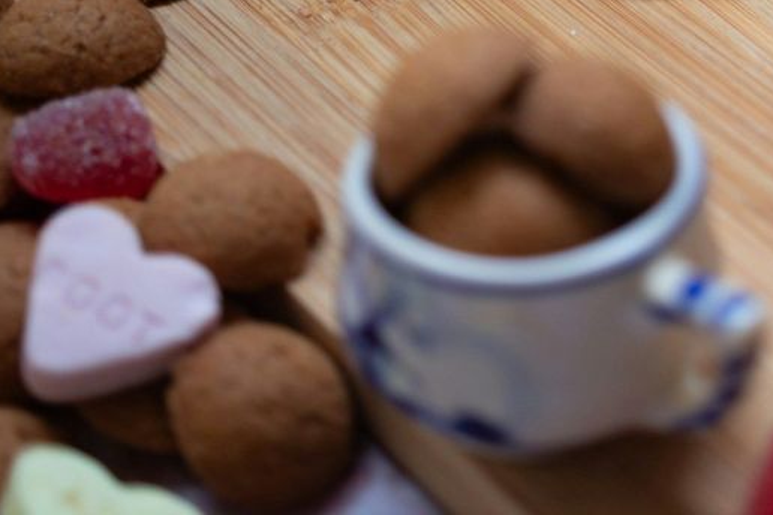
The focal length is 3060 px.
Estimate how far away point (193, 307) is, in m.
0.362
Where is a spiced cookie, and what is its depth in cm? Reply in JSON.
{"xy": [74, 42], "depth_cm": 39.8}
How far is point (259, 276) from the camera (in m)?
0.369
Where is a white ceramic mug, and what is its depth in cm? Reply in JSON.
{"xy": [549, 322], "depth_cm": 33.0}
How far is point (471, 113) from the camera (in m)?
0.334
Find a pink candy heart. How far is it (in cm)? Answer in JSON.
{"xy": [108, 309], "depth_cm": 36.1}
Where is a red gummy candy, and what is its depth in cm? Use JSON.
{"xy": [86, 148], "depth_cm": 38.0}
